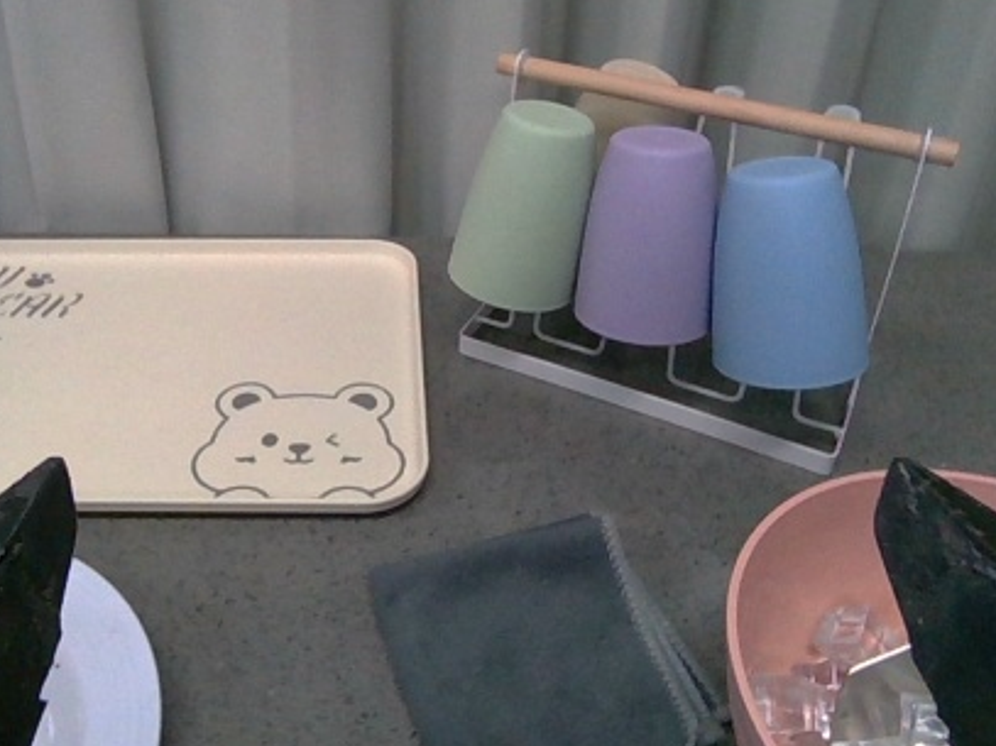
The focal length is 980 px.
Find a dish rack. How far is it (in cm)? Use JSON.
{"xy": [671, 385], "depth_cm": 59.2}
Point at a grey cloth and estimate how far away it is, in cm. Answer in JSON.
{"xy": [551, 686], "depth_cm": 40.9}
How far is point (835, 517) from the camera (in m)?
0.389
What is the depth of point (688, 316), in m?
0.536
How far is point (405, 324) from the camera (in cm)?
66.1
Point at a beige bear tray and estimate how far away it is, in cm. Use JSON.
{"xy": [204, 375], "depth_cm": 61.5}
